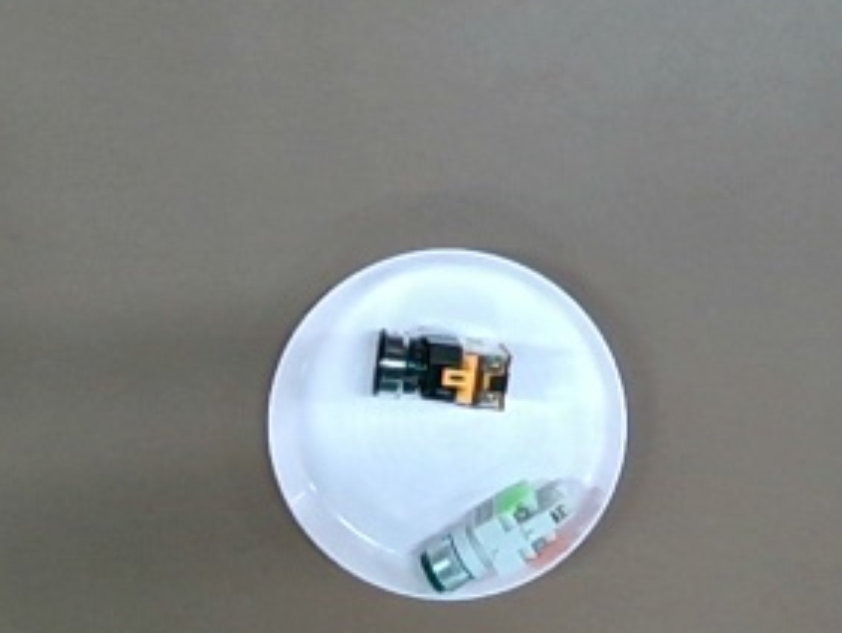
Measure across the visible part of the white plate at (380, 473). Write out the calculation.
True size ≈ 18.5 cm
Edges: (270, 423), (625, 423)
Size in pixels = 625 - 270 = 355 px
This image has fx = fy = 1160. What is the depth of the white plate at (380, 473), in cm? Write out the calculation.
Depth = focal length × true size / size in pixels = 1160 × 18.5 / 355 = 60.5 cm
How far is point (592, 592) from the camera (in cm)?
62.3
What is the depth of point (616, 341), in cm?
61.1
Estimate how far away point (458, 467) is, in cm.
61.2
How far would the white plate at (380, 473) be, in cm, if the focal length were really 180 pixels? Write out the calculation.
Depth = focal length × true size / size in pixels = 180 × 18.5 / 355 = 9.4 cm
